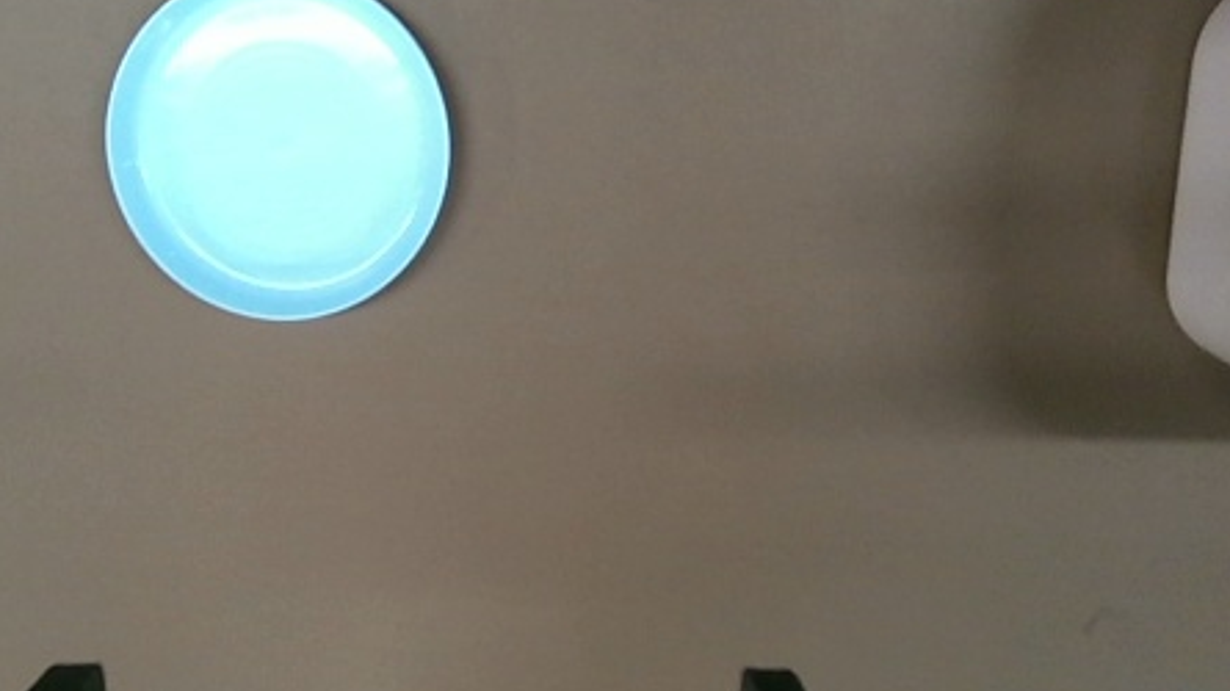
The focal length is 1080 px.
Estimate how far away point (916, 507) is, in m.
0.595
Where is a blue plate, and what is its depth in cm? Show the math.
Position in the image: (283, 145)
Edge pixels: (106, 142), (451, 142)
Apparent span = 451 - 106 = 345 px
Real span ≈ 18.6 cm
Depth = focal length · real span / apparent span = 1080 · 18.6 / 345 = 58.2 cm
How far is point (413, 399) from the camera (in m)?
0.607
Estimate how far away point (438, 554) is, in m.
0.626
